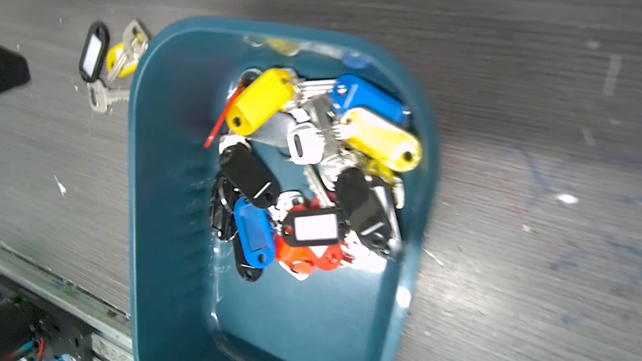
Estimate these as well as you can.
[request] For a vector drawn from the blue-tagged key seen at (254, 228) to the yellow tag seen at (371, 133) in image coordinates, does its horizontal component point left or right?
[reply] right
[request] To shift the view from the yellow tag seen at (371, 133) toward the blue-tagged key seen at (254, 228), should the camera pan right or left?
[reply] left
